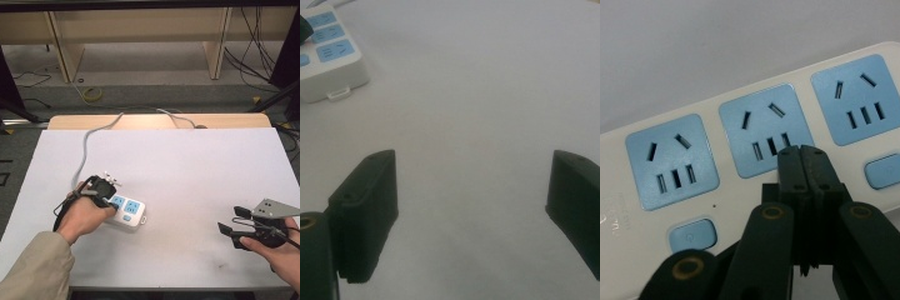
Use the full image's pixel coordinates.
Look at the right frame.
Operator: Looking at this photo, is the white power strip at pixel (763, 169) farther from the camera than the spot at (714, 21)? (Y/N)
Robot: N.
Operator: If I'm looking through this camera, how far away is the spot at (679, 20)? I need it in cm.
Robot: The depth is 16.2cm.
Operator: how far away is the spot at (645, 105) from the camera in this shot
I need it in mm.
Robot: Close to 155mm.
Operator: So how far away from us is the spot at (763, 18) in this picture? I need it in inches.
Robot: Approximately 6.2in.
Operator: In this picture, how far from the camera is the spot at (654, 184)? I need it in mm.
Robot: It's 117mm away.
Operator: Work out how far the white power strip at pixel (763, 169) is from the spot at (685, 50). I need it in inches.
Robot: approx 3.5in
